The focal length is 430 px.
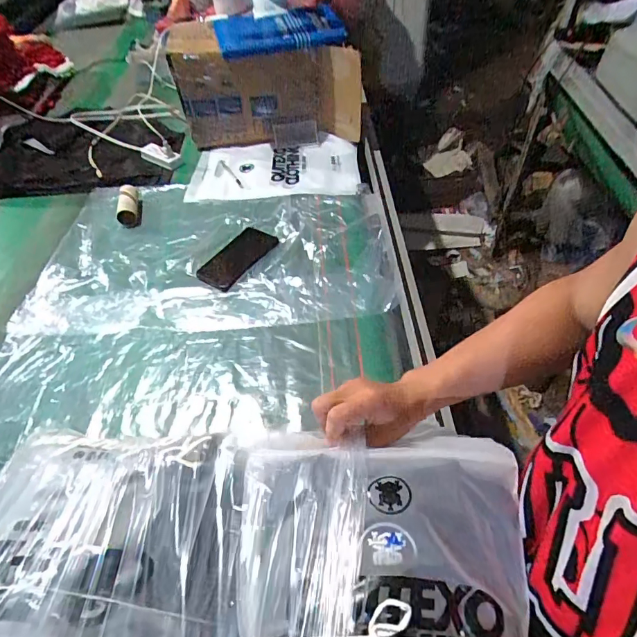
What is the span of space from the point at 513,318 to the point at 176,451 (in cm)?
38.0

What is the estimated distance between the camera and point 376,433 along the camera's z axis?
0.439 meters

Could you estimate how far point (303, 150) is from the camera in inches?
43.07

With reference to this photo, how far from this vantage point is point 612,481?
0.832 ft

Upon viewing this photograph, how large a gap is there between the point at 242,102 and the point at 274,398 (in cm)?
72.5

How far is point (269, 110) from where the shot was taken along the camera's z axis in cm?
103.1

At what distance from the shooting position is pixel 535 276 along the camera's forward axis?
1.828 metres

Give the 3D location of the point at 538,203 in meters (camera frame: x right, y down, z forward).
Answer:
(1.120, -0.586, 2.202)

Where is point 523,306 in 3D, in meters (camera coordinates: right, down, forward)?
(0.227, -0.013, 0.478)

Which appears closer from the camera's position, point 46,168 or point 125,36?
point 46,168

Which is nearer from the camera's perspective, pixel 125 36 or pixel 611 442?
pixel 611 442

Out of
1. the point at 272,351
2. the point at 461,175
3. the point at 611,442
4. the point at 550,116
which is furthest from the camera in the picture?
the point at 461,175

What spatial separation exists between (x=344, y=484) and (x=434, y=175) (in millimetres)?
2399

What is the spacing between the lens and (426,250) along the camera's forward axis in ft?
7.106

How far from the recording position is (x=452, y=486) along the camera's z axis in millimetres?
374

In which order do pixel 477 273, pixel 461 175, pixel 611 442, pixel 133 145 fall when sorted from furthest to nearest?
pixel 461 175 > pixel 477 273 > pixel 133 145 > pixel 611 442

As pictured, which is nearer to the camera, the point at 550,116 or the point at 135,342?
the point at 135,342

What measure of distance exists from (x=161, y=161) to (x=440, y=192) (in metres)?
1.870

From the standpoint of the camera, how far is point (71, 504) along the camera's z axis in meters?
0.374

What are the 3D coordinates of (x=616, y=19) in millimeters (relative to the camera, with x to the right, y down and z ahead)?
(985, -990, 1426)

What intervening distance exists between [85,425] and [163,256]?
368 millimetres

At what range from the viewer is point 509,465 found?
0.401 m

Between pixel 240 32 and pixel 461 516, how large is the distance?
1.258 meters
